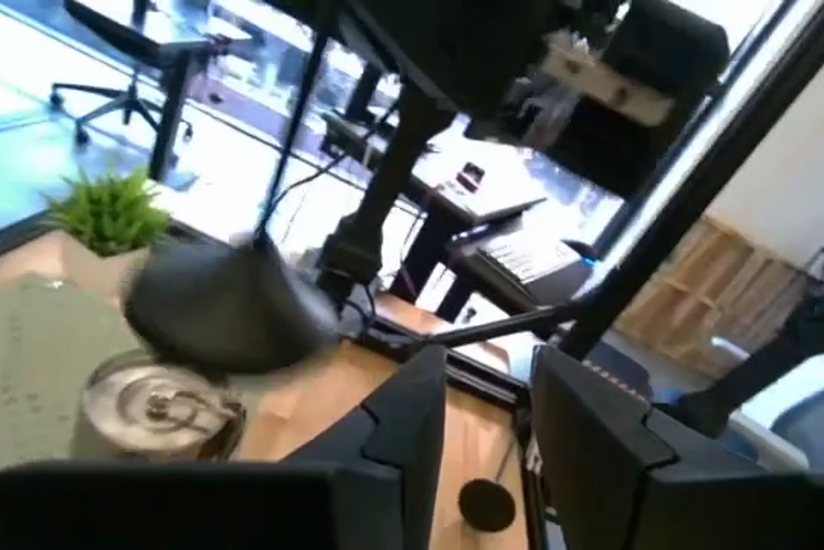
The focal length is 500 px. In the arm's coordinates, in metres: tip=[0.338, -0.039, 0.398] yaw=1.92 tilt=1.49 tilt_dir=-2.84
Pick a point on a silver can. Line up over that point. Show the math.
Silver can: pixel (156, 417)
Where the gripper would land: below the image
Error right in the image ~ -0.088 m
Error up in the image ~ 0.118 m
Image right, in the arm's axes = (cos(yaw), sin(yaw)) = (cos(1.92), sin(1.92)) = (-0.342, 0.940)
Image up, in the arm's axes = (-sin(yaw), cos(yaw)) = (-0.940, -0.342)
Move = error right * image right + error up * image up = -0.088 * (-0.342, 0.940) + 0.118 * (-0.940, -0.342) = (-0.081, -0.123) m
Target = tip + move = (0.338, -0.039) + (-0.081, -0.123) = (0.257, -0.162) m
Distance to move = sqrt((-0.081)**2 + (-0.123)**2) = 0.147 m
Lined up before moving (within 0.02 m)? 0.147 >= 0.02, so no
